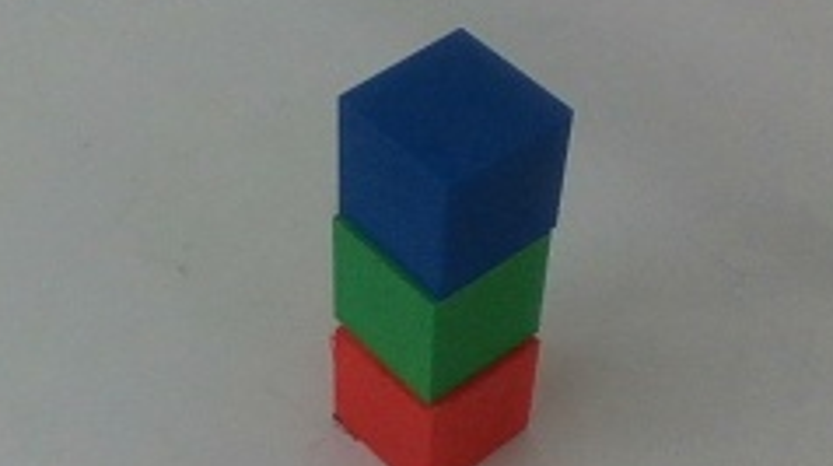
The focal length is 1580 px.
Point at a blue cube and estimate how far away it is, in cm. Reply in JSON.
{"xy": [449, 124], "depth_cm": 45.4}
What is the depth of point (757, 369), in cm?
58.5
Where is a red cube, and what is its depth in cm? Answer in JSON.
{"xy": [425, 439], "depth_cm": 52.6}
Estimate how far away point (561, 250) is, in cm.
62.4
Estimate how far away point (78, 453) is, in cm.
56.9
